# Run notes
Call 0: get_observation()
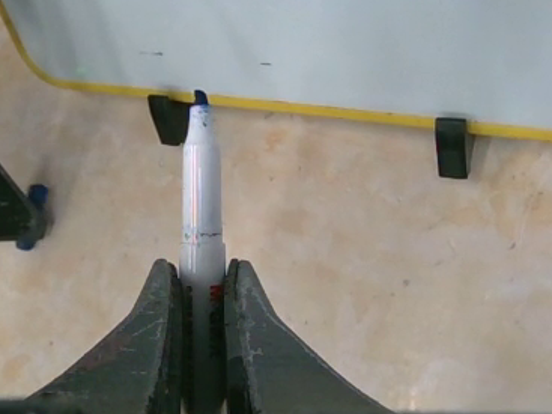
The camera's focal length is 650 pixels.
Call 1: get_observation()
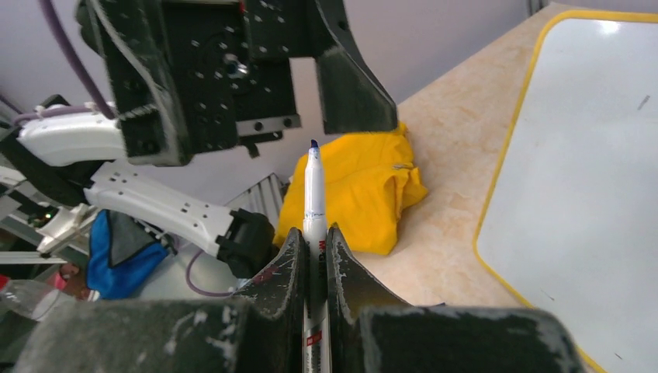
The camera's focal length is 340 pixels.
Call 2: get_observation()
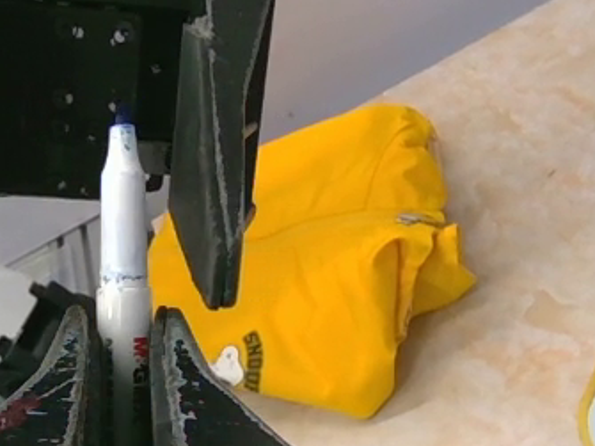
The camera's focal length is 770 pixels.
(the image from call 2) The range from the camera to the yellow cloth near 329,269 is 22 inches.
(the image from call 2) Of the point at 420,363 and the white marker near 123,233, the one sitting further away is the point at 420,363.
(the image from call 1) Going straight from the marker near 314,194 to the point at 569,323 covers 13 inches.
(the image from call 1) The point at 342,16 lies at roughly 8 inches from the camera.
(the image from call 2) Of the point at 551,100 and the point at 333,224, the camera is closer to the point at 333,224.
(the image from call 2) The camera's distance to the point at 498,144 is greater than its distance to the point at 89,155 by 19 inches.
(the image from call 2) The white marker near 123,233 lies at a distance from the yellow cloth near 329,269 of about 17 inches.
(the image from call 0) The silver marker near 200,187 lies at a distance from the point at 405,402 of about 8 inches.
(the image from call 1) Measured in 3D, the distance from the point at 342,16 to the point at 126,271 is 32 inches.
